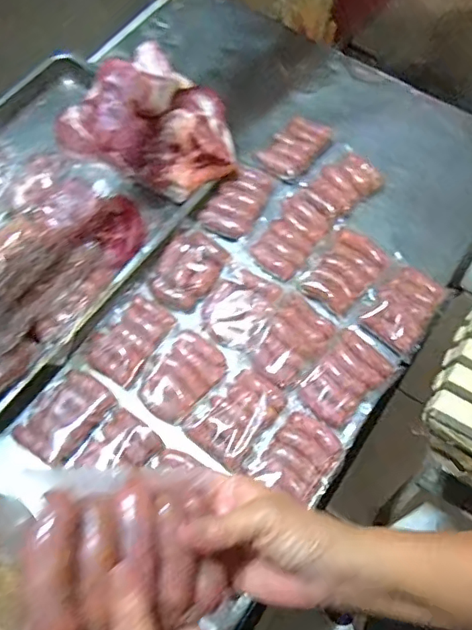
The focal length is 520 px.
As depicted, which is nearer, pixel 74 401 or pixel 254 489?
pixel 254 489

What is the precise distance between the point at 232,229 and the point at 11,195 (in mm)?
349

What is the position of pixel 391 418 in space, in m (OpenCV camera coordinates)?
(0.372, 0.249, 1.238)

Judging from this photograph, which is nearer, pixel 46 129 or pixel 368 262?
pixel 368 262

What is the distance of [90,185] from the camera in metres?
0.868

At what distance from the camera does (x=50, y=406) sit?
2.308 feet

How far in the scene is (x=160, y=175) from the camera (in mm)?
835

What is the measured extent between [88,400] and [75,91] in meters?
0.569

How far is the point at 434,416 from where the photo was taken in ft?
2.203

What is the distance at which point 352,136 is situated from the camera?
968mm

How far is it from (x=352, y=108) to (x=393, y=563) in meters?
0.855

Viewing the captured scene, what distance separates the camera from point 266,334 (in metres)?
0.747

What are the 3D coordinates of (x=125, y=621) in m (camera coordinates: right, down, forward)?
(-0.060, 0.167, 0.273)

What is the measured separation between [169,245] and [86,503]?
56.1cm

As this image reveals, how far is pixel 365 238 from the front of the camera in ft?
2.732

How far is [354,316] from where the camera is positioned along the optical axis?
0.795 metres

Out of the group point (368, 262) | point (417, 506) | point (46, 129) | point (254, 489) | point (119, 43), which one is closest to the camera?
point (254, 489)

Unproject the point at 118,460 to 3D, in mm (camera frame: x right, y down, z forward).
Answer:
(-152, 189, 666)

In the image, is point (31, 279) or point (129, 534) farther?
point (31, 279)

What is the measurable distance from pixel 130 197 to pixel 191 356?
11.32 inches

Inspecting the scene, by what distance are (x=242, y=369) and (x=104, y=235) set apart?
29.7cm

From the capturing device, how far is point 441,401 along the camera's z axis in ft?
2.211

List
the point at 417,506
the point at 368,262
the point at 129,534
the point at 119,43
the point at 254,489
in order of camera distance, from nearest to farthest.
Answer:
the point at 129,534, the point at 254,489, the point at 368,262, the point at 119,43, the point at 417,506
